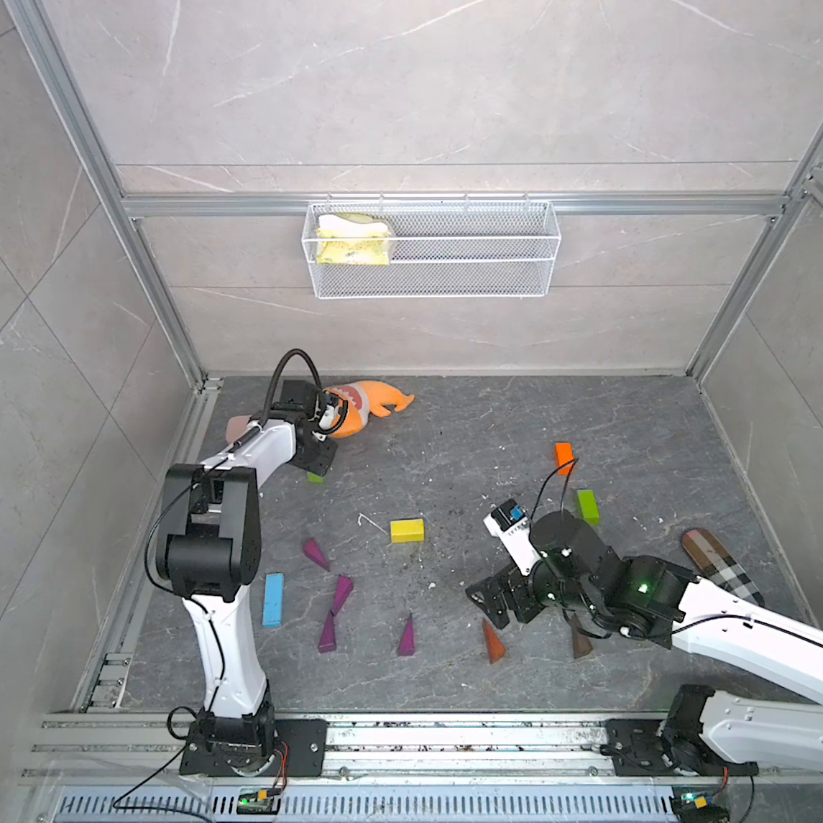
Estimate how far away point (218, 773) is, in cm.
72.9
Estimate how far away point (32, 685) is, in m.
0.767
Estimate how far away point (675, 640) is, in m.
0.529
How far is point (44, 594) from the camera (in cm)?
76.4
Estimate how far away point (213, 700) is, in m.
0.628
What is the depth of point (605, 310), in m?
1.129
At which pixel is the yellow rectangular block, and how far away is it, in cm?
(414, 531), 95.1 cm
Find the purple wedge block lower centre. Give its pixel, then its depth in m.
(407, 642), 0.832 m
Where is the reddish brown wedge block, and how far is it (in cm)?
(496, 648), 82.4 cm
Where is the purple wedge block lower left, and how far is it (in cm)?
(328, 642), 82.7 cm
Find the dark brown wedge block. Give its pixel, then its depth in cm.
(582, 644), 82.0 cm
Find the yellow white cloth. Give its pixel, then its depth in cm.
(343, 238), 88.4 cm
